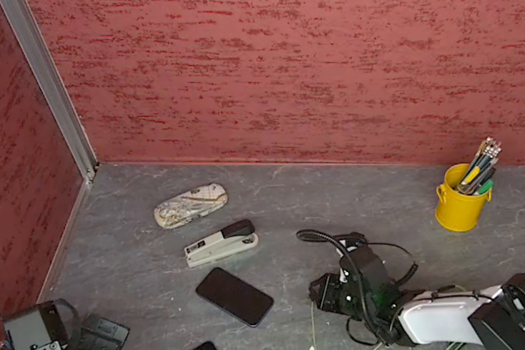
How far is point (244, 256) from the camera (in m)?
1.081
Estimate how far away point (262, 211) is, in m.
1.157
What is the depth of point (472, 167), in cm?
105.4
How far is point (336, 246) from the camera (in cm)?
76.2
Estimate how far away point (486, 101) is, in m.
1.119
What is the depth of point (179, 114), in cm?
115.8
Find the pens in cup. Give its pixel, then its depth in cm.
(478, 178), 105.1 cm
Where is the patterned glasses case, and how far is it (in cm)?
(199, 200), 112.9 cm
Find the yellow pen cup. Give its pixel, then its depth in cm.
(455, 211), 109.4 cm
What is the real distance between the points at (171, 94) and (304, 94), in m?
0.285
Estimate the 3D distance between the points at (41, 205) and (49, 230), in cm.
6.1
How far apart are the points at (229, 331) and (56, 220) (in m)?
0.484
